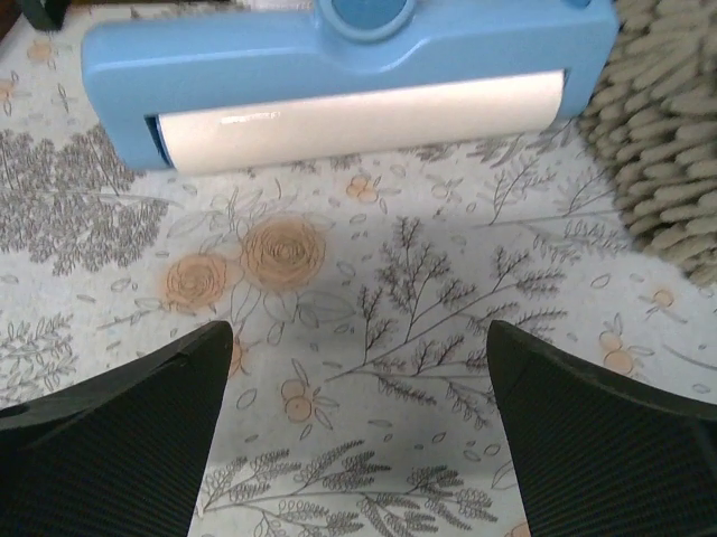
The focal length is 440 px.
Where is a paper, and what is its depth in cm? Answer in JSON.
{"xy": [217, 140], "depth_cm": 18.8}
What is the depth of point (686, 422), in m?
0.06
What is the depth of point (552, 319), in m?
0.19
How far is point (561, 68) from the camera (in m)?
0.20
